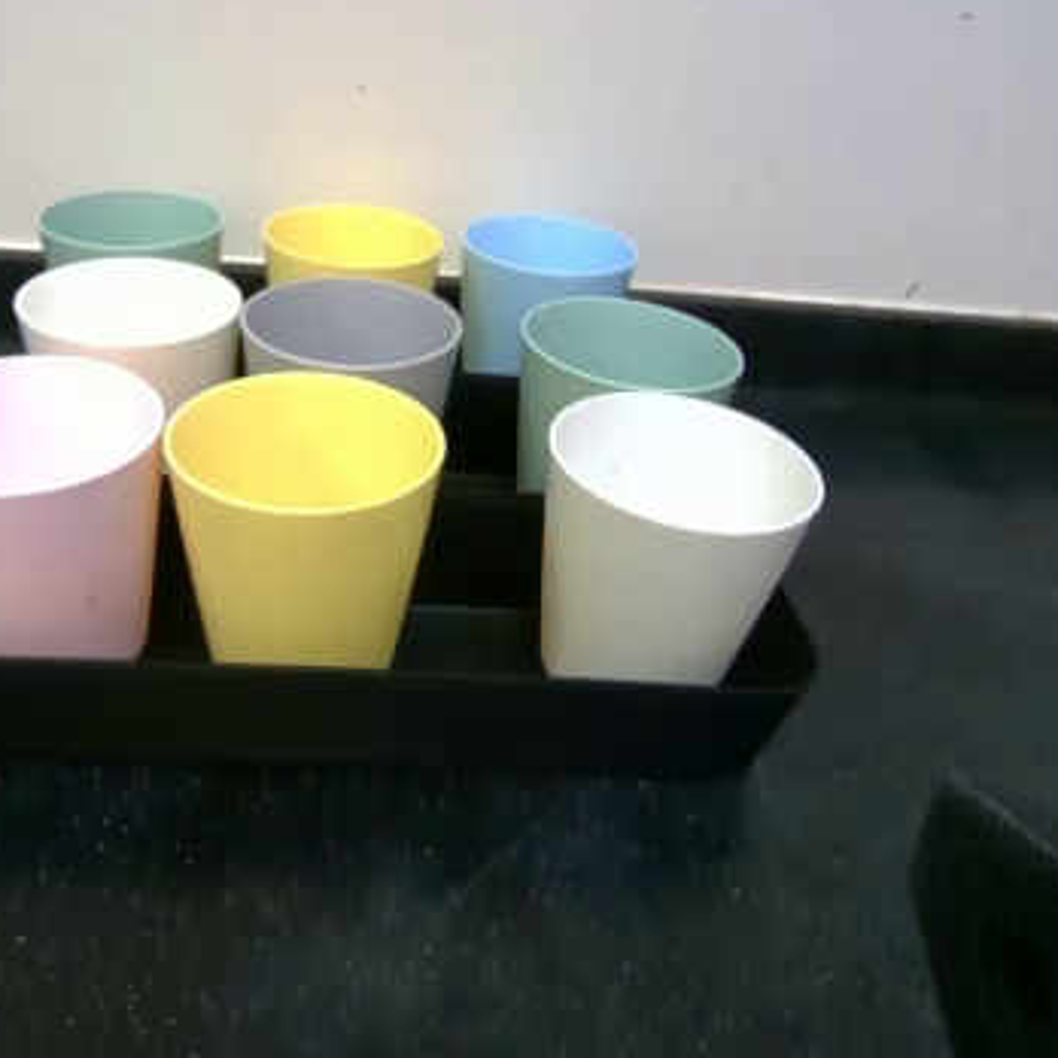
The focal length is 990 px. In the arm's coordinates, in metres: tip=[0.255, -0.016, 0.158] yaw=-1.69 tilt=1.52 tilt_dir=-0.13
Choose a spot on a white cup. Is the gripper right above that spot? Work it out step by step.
White cup: at (676, 533)
Where the gripper would land: below the picture
Error right in the picture: about 0.063 m
Error up in the picture: about 0.146 m
Picture right, in the arm's axes = (cos(yaw), sin(yaw)) = (cos(-1.69), sin(-1.69)) = (-0.119, -0.993)
Picture up, in the arm's axes = (-sin(yaw), cos(yaw)) = (0.993, -0.119)
Move = error right * picture right + error up * picture up = 0.063 * (-0.119, -0.993) + 0.146 * (0.993, -0.119) = (0.137, -0.080) m
Target = tip + move = (0.255, -0.016) + (0.137, -0.080) = (0.392, -0.096) m
Length of the move = sqrt(0.137^2 + (-0.080)^2) = 0.159 m
Lined up (within 0.02 m)? 0.159 >= 0.02, so no
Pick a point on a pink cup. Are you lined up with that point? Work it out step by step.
Pink cup: at (16, 509)
Where the gripper would land: below the picture
Error right in the picture: about -0.095 m
Error up in the picture: about 0.133 m
Picture right, in the arm's axes = (cos(yaw), sin(yaw)) = (cos(-1.69), sin(-1.69)) = (-0.119, -0.993)
Picture up, in the arm's axes = (-sin(yaw), cos(yaw)) = (0.993, -0.119)
Move = error right * picture right + error up * picture up = -0.095 * (-0.119, -0.993) + 0.133 * (0.993, -0.119) = (0.143, 0.079) m
Target = tip + move = (0.255, -0.016) + (0.143, 0.079) = (0.398, 0.063) m
Length of the move = sqrt(0.143^2 + 0.079^2) = 0.163 m
Lined up (within 0.02 m)? 0.163 >= 0.02, so no
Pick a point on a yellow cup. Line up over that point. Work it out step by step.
Yellow cup: at (308, 518)
Where the gripper would land: below the picture
Error right in the picture: about -0.026 m
Error up in the picture: about 0.136 m
Picture right, in the arm's axes = (cos(yaw), sin(yaw)) = (cos(-1.69), sin(-1.69)) = (-0.119, -0.993)
Picture up, in the arm's axes = (-sin(yaw), cos(yaw)) = (0.993, -0.119)
Move = error right * picture right + error up * picture up = -0.026 * (-0.119, -0.993) + 0.136 * (0.993, -0.119) = (0.138, 0.010) m
Target = tip + move = (0.255, -0.016) + (0.138, 0.010) = (0.393, -0.006) m
Length of the move = sqrt(0.138^2 + 0.010^2) = 0.138 m
Already lined up (within 0.02 m)? 0.138 >= 0.02, so no
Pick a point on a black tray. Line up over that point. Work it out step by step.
Black tray: at (357, 709)
Where the gripper would land: below the picture
Error right in the picture: about -0.010 m
Error up in the picture: about 0.138 m
Picture right, in the arm's axes = (cos(yaw), sin(yaw)) = (cos(-1.69), sin(-1.69)) = (-0.119, -0.993)
Picture up, in the arm's axes = (-sin(yaw), cos(yaw)) = (0.993, -0.119)
Move = error right * picture right + error up * picture up = -0.010 * (-0.119, -0.993) + 0.138 * (0.993, -0.119) = (0.138, -0.006) m
Target = tip + move = (0.255, -0.016) + (0.138, -0.006) = (0.393, -0.022) m
Length of the move = sqrt(0.138^2 + (-0.006)^2) = 0.138 m
Already lined up (within 0.02 m)? 0.138 >= 0.02, so no
